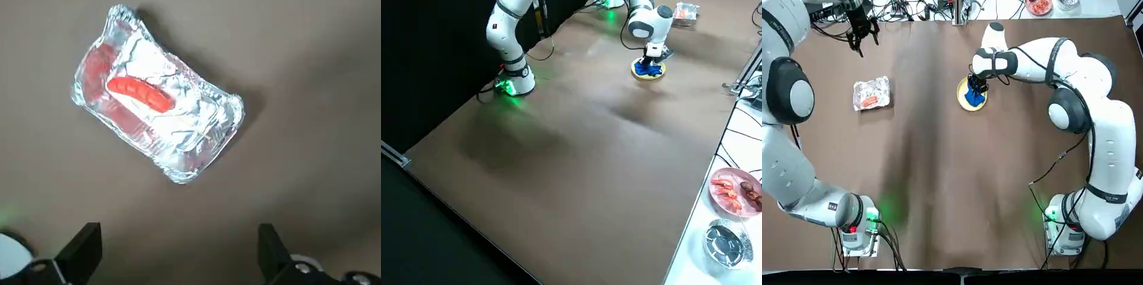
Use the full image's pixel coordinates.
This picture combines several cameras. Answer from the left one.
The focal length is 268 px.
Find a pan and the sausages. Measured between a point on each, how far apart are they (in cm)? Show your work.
Pan: pixel (201, 119), depth ≈ 39.6 cm
Sausages: pixel (138, 94), depth ≈ 40.0 cm
Gap in the image plane ≈ 10.2 cm
Depth gap = 40.0 - 39.6 = 0.4 cm
Straight-line distance = √(gap in the image plane² + depth gap²) = √(10.2² + 0.4²) = 10.2 cm
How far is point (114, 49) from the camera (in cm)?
37.7
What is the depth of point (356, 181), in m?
0.402
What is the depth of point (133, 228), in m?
0.504
